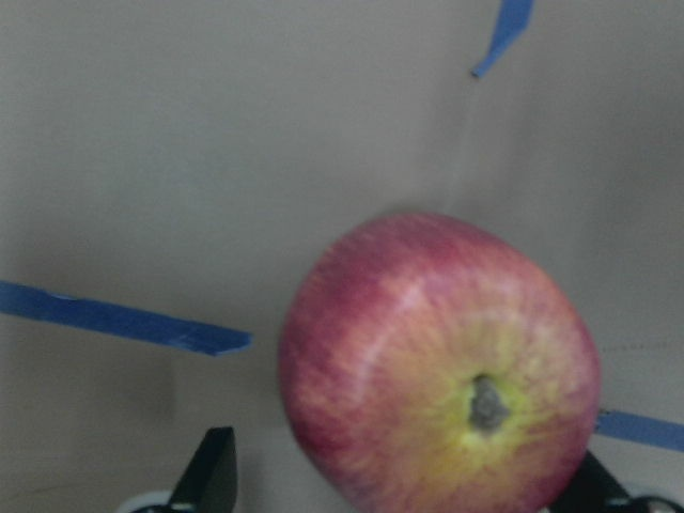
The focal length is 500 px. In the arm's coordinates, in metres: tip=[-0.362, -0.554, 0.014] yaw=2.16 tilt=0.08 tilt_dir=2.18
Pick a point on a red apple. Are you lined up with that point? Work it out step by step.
Red apple: at (438, 363)
Spot straight below the gripper: (380, 425)
Error right in the picture ~ 0.008 m
Error up in the picture ~ 0.037 m
Picture right, in the arm's axes = (cos(yaw), sin(yaw)) = (cos(2.16), sin(2.16)) = (-0.556, 0.831)
Picture up, in the arm's axes = (-sin(yaw), cos(yaw)) = (-0.831, -0.556)
Move = error right * picture right + error up * picture up = 0.008 * (-0.556, 0.831) + 0.037 * (-0.831, -0.556) = (-0.035, -0.014) m
New position = tip + move = (-0.362, -0.554) + (-0.035, -0.014) = (-0.397, -0.568) m
Distance to move = sqrt((-0.035)**2 + (-0.014)**2) = 0.038 m
Lined up (within 0.02 m)? 0.038 >= 0.02, so no
